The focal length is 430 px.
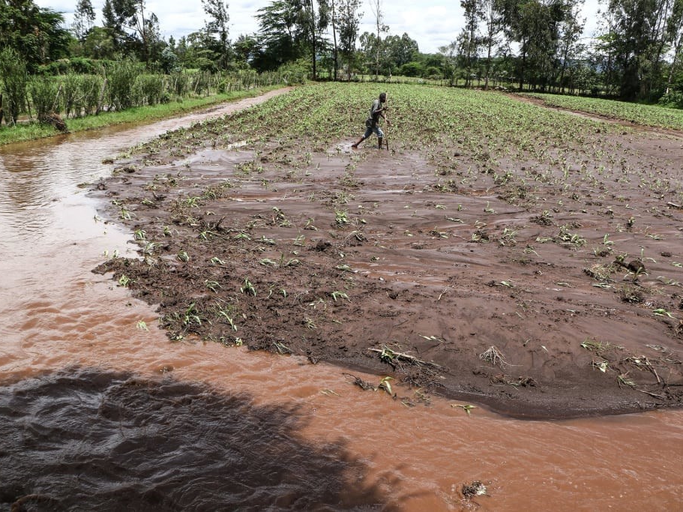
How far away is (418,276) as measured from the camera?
5762 millimetres

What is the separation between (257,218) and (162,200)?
2425mm

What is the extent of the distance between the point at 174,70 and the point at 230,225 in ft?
128

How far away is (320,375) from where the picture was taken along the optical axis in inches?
161

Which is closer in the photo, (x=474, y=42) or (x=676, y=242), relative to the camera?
(x=676, y=242)

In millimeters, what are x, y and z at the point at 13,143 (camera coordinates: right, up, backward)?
(-11191, 3831, -15047)

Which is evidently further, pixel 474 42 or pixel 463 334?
pixel 474 42

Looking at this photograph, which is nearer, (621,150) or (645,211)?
(645,211)

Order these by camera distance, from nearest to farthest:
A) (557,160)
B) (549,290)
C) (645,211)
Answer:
(549,290)
(645,211)
(557,160)

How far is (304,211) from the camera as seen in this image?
818 centimetres

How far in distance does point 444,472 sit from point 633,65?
5220cm

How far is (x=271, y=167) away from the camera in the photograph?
11539 millimetres

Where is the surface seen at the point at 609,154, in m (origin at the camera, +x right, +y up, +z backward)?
(8.58, 3.24, -13.77)

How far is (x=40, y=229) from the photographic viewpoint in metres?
7.29

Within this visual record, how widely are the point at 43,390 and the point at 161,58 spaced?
144ft

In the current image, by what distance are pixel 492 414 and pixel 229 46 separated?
200ft

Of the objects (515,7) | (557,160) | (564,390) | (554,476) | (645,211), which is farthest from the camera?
(515,7)

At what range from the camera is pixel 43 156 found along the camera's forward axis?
43.7ft

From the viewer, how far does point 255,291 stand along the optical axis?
5.36 metres

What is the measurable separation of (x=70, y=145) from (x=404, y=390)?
15805 millimetres

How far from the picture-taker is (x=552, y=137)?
16.7m

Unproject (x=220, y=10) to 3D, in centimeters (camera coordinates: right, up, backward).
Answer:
(-1447, 2939, -5243)

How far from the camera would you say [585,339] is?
4385 mm
